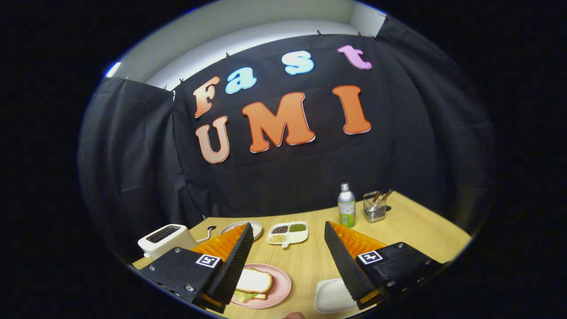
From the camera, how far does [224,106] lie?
2.719 ft

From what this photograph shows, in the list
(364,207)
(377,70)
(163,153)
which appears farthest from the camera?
(163,153)

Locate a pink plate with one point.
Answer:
(281, 288)

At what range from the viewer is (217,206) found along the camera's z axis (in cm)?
99.2

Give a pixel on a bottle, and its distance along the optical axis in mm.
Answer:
[346,206], 440 mm

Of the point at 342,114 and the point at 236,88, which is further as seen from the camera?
the point at 236,88

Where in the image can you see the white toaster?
[164, 239]

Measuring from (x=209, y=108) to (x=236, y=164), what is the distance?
520 mm

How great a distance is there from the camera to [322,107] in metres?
0.70

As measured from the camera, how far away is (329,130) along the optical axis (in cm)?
71.2

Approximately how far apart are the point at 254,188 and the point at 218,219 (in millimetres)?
331

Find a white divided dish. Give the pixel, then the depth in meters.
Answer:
(289, 233), 0.501 meters

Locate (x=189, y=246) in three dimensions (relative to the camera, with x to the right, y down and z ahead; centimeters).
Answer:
(-32.8, 30.8, 32.4)

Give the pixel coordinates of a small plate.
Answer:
(254, 227)

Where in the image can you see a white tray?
(332, 296)

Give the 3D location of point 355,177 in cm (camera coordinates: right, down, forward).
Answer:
(36.5, 7.2, 72.0)

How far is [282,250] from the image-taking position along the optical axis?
0.41 m

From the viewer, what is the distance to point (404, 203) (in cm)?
46.9

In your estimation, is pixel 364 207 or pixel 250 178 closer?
pixel 364 207

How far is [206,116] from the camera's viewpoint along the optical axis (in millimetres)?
877

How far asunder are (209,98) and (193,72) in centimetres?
57.7

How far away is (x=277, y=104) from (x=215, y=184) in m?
0.75

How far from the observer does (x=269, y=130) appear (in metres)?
0.78
